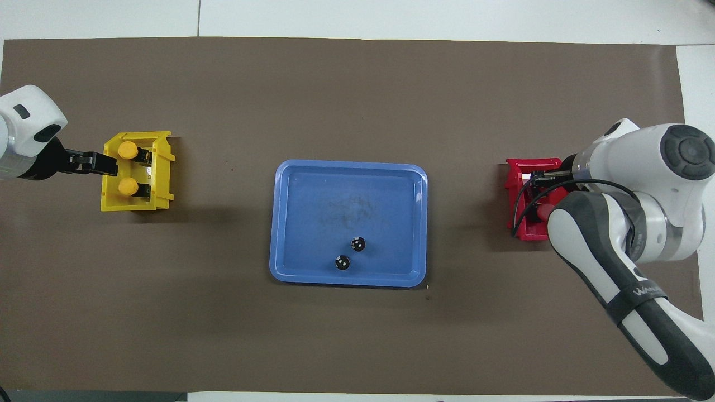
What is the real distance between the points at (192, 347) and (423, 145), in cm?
66.9
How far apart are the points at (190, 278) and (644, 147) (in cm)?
83.9
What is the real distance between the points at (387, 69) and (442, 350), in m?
0.640
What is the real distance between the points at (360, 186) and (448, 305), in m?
0.325
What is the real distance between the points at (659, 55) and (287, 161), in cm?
89.6
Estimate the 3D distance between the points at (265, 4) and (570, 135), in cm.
78.0
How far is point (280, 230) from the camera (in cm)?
83.7
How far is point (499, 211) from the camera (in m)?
0.855
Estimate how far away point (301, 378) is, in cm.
81.5
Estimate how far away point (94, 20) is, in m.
0.918
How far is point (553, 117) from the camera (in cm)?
88.0
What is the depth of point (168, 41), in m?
0.898
